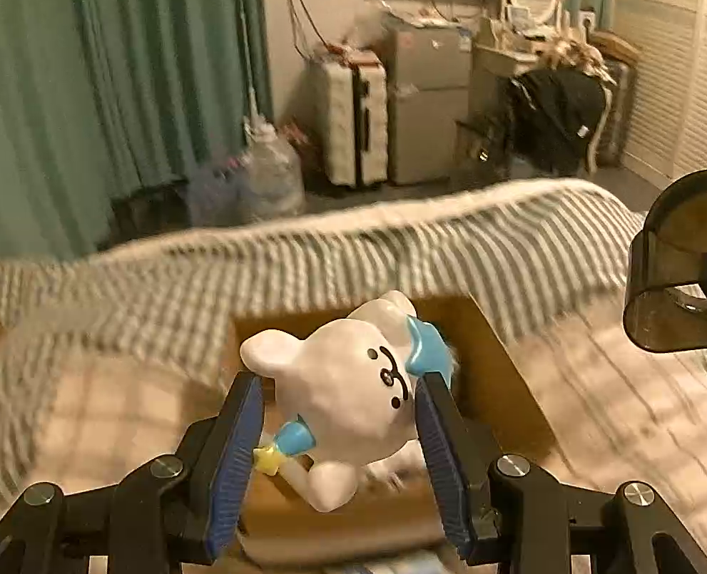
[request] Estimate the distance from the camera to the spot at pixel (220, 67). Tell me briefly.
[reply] The camera is 198.9 cm from the spot at pixel (220, 67).
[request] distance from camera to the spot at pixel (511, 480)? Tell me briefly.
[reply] Maybe 7.2 cm.
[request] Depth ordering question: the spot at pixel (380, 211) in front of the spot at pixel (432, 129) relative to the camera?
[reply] Yep
